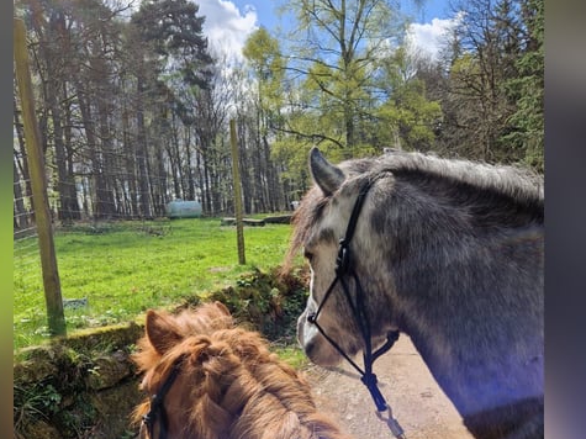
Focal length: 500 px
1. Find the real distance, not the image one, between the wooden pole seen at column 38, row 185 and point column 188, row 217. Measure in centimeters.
I'd say 69.7 centimeters.
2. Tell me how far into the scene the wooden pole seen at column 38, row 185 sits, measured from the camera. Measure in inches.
Roughly 87.6 inches from the viewpoint.
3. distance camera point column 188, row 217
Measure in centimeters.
About 257.3 centimeters.
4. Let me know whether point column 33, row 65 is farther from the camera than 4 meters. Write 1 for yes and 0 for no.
0
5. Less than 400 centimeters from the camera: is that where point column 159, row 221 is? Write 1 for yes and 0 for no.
1
